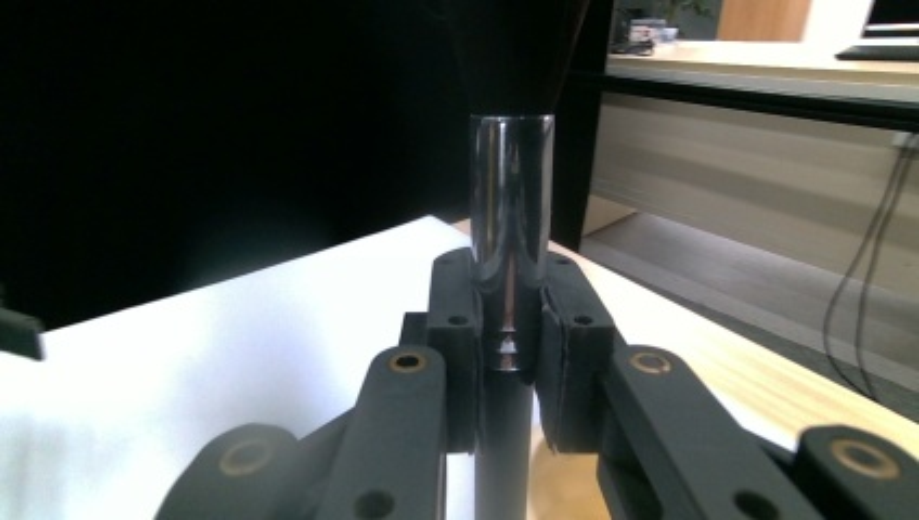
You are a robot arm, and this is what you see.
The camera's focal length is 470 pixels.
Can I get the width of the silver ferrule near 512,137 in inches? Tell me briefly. It measures about 0.5 inches.
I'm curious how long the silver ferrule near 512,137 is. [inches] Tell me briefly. Probably 1.8 inches.
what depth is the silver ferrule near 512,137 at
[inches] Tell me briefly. 3.0 inches or so.
